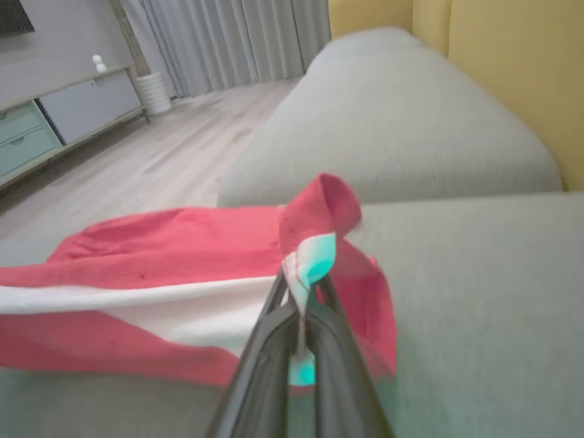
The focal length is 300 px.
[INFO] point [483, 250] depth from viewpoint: 23.3 centimeters.
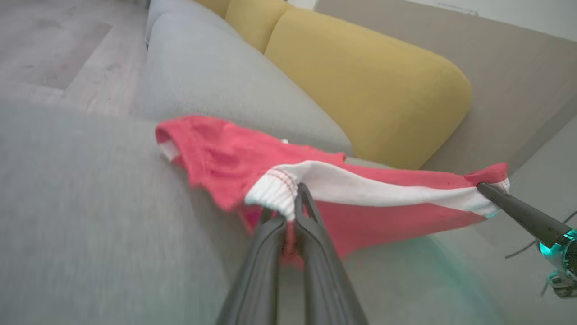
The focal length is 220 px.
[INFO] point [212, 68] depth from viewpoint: 56.7 centimeters.
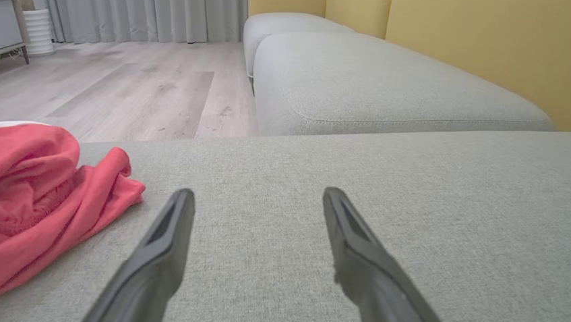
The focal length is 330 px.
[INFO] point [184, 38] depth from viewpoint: 350.1 centimeters.
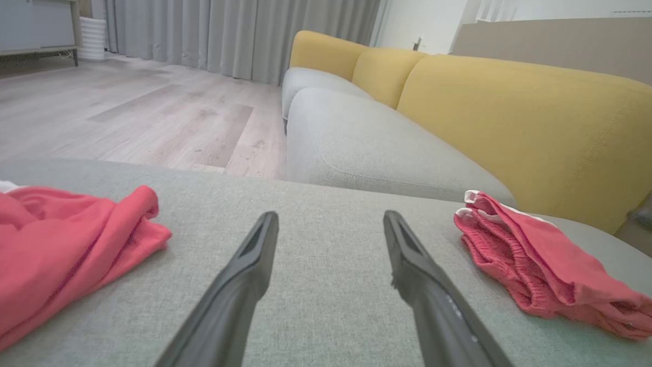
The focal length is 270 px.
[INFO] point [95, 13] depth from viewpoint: 271.2 centimeters.
